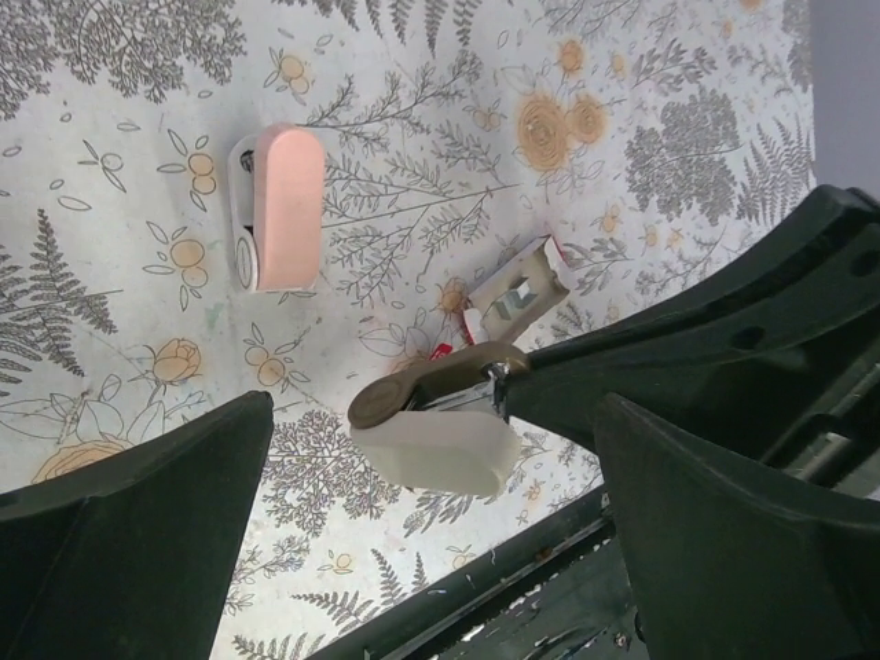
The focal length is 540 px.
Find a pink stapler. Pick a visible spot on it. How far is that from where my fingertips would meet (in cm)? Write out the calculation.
Where the fingertips would meet: pixel (429, 404), depth ≈ 14.9 cm
Pink stapler: pixel (277, 165), depth ≈ 18.7 cm
Forward = object depth − fingertip depth = 18.7 − 14.9 = 3.8 cm
Right of the fingertips ≈ -5.4 cm
Down from the fingertips ≈ -7.9 cm
Distance = √(forward² + right² + down²) = √(3.8² + (-5.4)² + (-7.9)²) = 10.3 cm
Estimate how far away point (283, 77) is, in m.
0.233
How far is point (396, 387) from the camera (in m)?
0.191
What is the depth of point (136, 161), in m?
0.204
